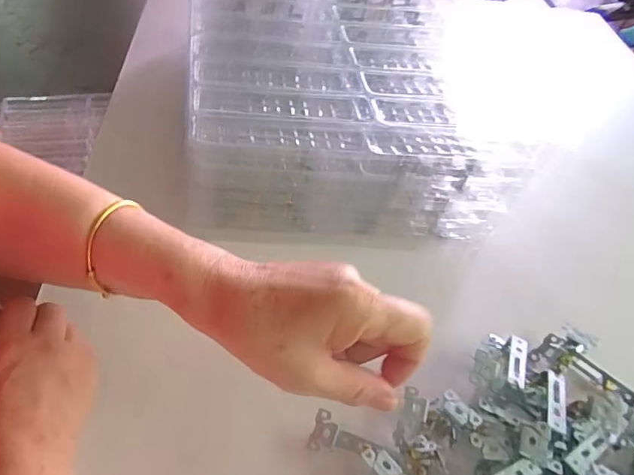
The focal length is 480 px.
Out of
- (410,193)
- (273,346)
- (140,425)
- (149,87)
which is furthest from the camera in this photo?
(149,87)

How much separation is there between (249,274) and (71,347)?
16.6 cm

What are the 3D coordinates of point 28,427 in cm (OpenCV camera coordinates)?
(-19.2, 12.7, 28.2)

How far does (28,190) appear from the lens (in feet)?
0.98

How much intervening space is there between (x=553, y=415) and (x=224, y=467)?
26.2cm

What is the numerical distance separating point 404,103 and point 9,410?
18.29 inches

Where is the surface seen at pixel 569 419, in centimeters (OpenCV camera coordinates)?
(20.1, 15.1, 42.5)

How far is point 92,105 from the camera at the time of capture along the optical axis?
985mm

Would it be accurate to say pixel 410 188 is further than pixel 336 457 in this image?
Yes

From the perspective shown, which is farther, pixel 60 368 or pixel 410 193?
pixel 410 193

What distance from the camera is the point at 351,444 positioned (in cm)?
38.4

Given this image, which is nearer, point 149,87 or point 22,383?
point 22,383

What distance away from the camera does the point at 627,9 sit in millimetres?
2379

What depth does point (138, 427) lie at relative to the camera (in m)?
0.35

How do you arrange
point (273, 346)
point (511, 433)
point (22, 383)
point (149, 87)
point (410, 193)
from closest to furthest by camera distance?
point (273, 346), point (22, 383), point (511, 433), point (410, 193), point (149, 87)

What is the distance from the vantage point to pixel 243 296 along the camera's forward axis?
262mm

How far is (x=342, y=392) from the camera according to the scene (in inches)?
10.78

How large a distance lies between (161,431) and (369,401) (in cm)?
17.7

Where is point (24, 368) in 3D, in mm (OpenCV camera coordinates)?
(-199, 89, 290)

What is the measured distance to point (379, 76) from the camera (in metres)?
0.58

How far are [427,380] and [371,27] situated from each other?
439 mm

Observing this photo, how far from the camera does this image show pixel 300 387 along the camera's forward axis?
26.9 centimetres

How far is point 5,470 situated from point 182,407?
137mm
